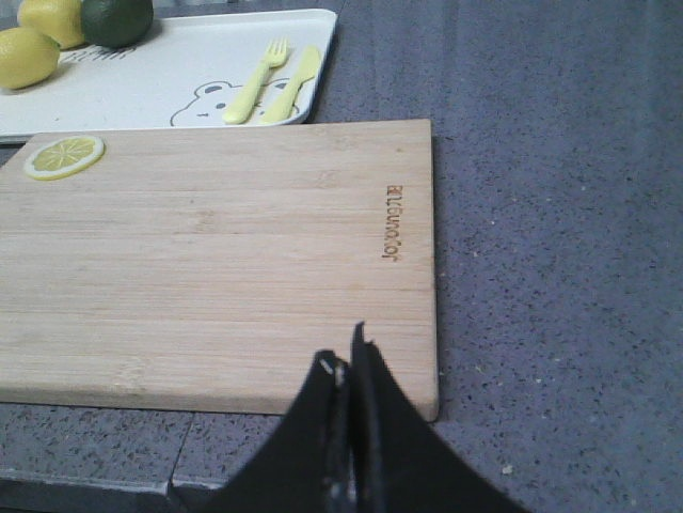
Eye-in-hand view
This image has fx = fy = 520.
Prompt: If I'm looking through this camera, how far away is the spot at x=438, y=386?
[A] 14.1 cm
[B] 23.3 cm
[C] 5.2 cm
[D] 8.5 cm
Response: B

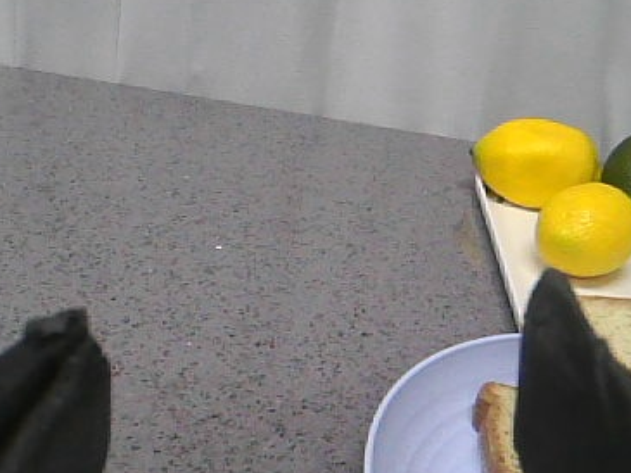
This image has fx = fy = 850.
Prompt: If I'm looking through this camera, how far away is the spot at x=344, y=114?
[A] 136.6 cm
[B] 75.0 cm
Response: B

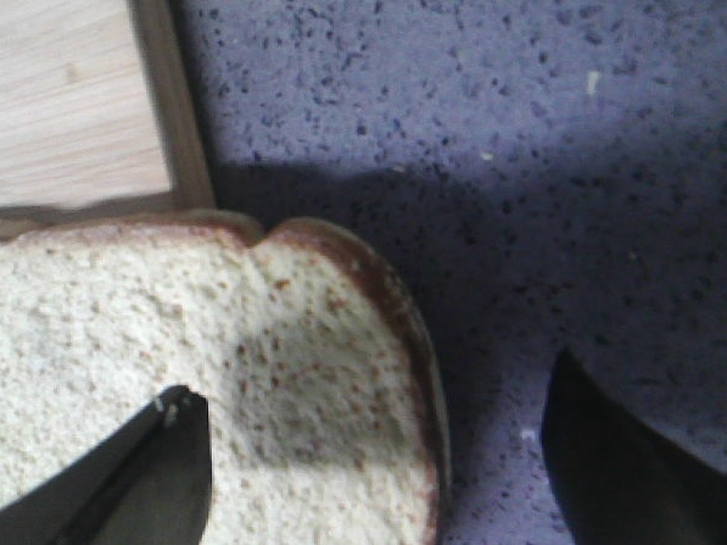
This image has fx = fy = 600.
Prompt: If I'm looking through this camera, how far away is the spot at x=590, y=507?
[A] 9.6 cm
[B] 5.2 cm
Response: A

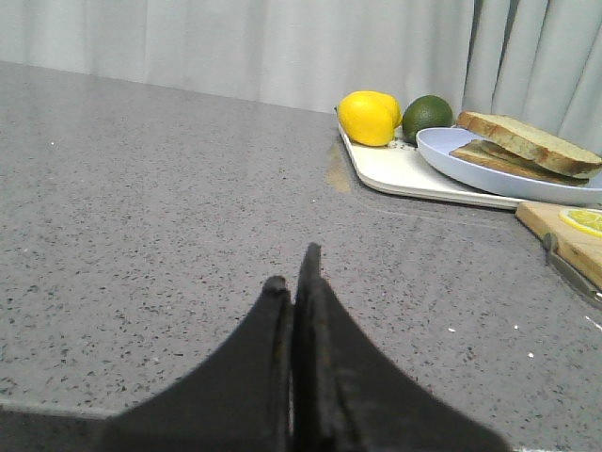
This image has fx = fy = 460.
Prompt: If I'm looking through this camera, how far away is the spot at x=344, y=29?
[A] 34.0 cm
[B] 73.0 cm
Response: B

